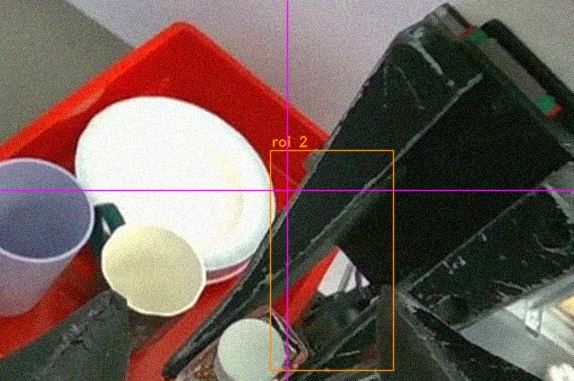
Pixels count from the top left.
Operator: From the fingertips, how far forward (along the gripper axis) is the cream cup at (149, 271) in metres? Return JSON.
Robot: {"result_m": 0.218}
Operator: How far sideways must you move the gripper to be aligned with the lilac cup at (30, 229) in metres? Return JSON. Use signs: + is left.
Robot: {"left_m": 0.178}
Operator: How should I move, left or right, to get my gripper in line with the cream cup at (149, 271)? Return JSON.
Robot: {"result": "left"}
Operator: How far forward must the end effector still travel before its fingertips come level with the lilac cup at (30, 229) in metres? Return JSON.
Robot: {"result_m": 0.253}
